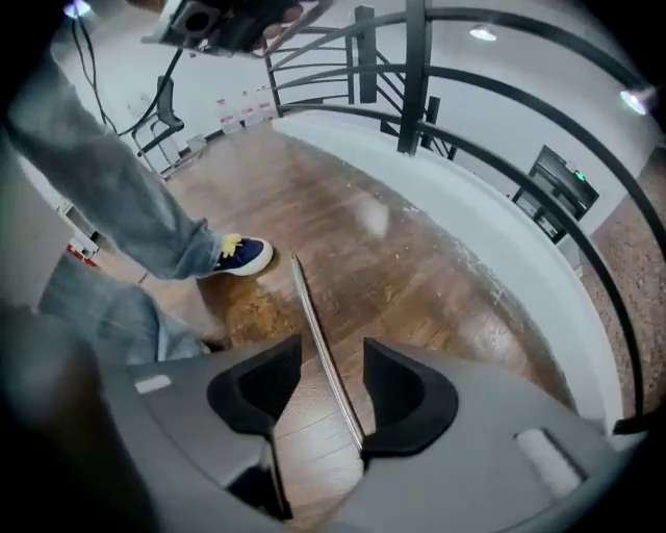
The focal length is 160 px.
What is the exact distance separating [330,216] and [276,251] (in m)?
0.198

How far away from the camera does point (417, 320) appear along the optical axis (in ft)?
0.971

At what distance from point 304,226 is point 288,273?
162 mm

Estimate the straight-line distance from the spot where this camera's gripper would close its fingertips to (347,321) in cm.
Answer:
21.3

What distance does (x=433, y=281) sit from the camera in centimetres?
33.9

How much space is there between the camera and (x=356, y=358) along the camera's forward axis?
0.267 metres

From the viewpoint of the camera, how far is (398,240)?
41.0 centimetres

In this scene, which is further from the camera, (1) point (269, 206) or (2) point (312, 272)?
(1) point (269, 206)

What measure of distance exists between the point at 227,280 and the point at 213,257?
79 mm

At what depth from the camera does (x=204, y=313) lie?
0.322m

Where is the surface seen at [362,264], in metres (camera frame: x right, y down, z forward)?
(0.073, 0.001, 0.377)

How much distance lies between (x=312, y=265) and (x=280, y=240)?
0.134m

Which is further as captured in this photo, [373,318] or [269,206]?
[269,206]

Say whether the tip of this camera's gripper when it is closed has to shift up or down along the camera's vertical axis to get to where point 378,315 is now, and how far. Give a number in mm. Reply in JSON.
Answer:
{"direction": "down", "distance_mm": 53}

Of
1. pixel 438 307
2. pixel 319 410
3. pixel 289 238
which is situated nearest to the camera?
pixel 319 410

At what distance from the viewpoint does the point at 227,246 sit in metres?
0.340

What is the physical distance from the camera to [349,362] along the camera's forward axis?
26.4 centimetres

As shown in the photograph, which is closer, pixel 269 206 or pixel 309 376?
pixel 309 376

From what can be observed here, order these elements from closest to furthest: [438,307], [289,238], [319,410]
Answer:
[319,410] < [438,307] < [289,238]

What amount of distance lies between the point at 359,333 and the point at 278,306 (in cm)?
18.2

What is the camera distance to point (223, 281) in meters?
0.371

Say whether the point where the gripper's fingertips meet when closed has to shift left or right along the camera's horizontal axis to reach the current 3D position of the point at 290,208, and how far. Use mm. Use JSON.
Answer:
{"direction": "left", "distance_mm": 136}

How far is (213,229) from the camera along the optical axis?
49.4cm

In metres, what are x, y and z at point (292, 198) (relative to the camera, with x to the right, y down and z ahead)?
(-0.146, -0.243, 0.545)

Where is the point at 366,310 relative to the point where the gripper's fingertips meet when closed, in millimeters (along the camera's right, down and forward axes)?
(78, 44, 210)

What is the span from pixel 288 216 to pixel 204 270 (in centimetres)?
29.6

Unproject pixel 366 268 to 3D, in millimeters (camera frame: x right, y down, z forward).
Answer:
(82, 9, 371)
